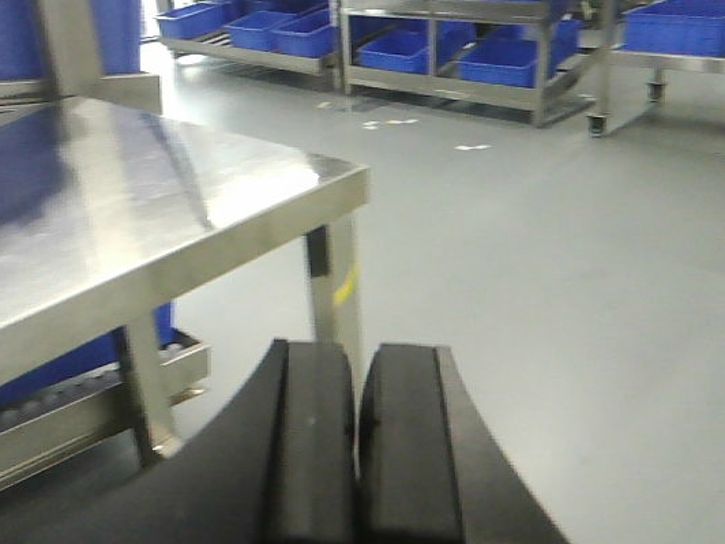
Of the roller track seen at (x=38, y=411) and the steel worktop seen at (x=124, y=203), which lies nearer to the camera? Answer in a sentence.
Answer:
The steel worktop sits closer.
Of the surface at (x=305, y=374) and the surface at (x=235, y=154), which lies nearer to the camera? Answer in a sentence.
Answer:
The surface at (x=305, y=374) sits closer.
Of the surface at (x=702, y=420) and the surface at (x=405, y=246), which lies nearer to the camera? Answer in a sentence.
Answer:
The surface at (x=702, y=420) sits closer.
Of the surface at (x=376, y=498) and the surface at (x=642, y=432), which lies nearer to the camera? Answer in a sentence.
Answer:
The surface at (x=376, y=498) sits closer.
What distance separates the surface at (x=111, y=385) from the camera? Tell me briefly.
Answer:
1.108 metres.
